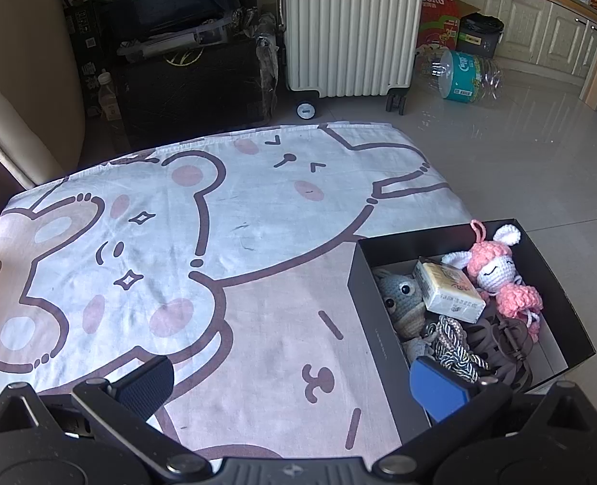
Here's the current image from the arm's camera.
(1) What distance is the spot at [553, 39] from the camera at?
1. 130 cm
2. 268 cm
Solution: 1. 130 cm
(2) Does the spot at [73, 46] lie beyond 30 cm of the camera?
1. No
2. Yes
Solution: 2. Yes
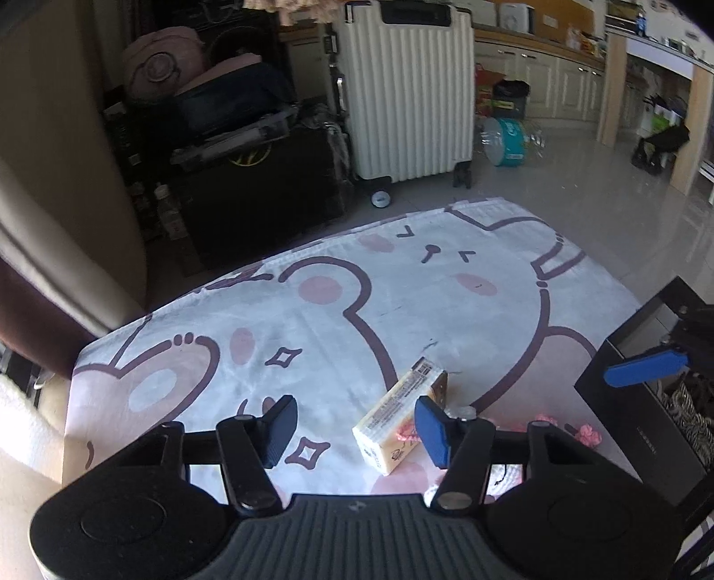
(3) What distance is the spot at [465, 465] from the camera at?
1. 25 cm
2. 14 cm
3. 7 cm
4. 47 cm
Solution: 3. 7 cm
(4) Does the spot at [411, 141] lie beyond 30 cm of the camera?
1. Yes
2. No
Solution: 1. Yes
